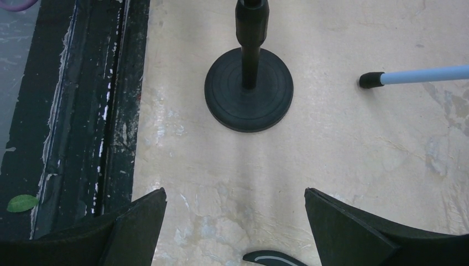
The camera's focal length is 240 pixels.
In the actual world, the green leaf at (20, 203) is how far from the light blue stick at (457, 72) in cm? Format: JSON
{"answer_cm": 46.9}

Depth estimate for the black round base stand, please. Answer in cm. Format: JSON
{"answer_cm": 28.5}

